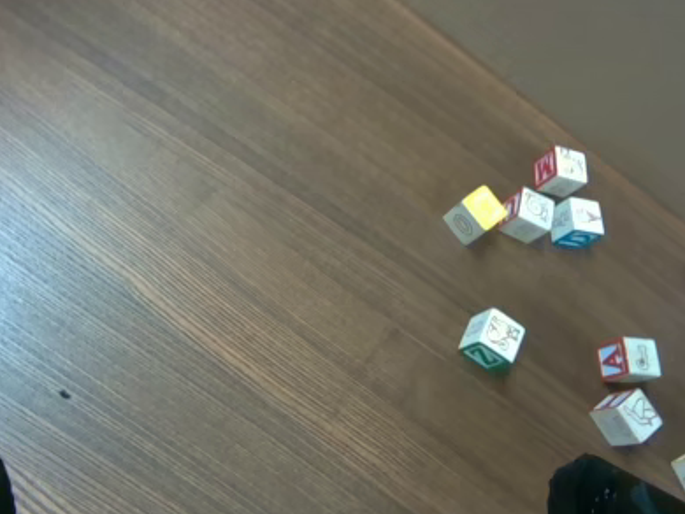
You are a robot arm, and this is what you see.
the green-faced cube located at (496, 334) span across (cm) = 3.7
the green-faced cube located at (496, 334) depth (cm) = 40.5
